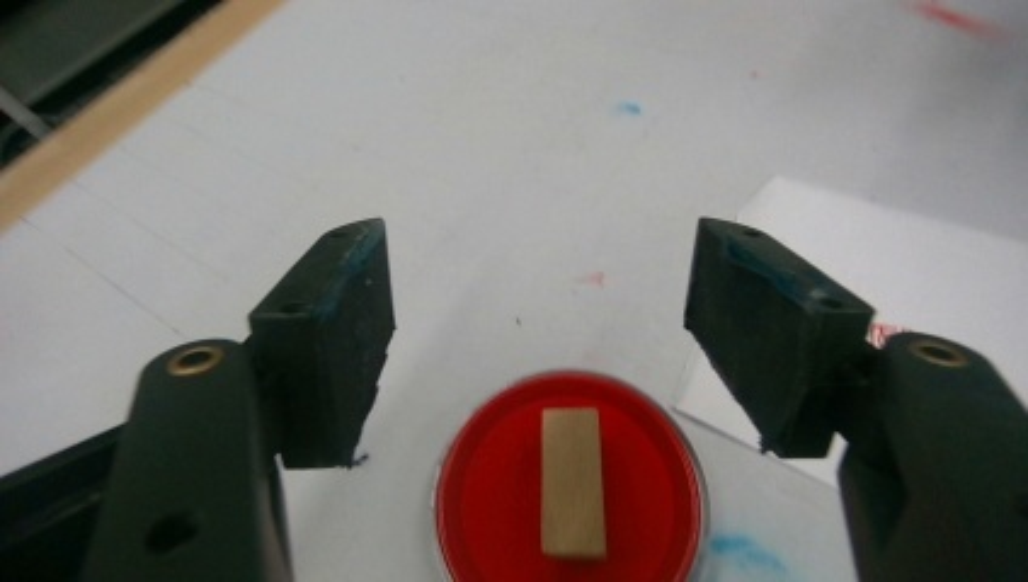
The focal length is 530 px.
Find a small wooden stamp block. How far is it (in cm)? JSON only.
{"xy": [573, 481], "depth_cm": 13.1}
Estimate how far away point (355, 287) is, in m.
0.089
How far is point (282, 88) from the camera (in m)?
0.308
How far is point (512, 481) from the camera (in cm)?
15.8
